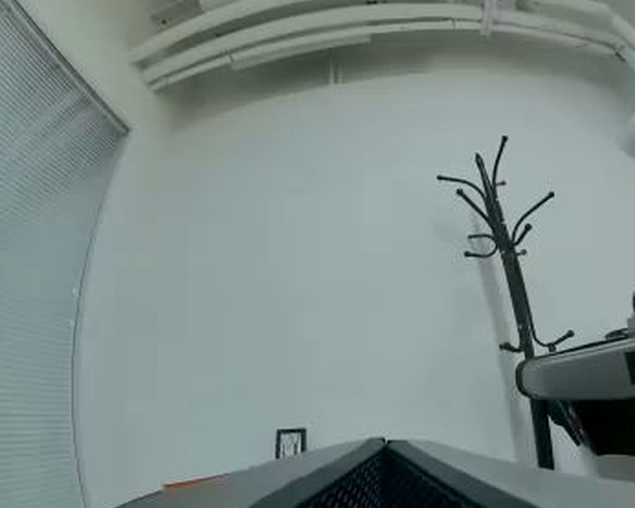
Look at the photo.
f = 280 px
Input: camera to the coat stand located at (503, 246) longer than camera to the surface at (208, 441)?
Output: No
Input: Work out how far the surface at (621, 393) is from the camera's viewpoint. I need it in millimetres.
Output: Around 75 mm
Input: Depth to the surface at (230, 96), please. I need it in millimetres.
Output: Around 1876 mm
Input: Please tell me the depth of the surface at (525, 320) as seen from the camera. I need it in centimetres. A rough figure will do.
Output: Around 65 cm
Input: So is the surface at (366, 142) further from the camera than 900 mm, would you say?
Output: Yes
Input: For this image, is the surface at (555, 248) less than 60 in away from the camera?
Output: Yes
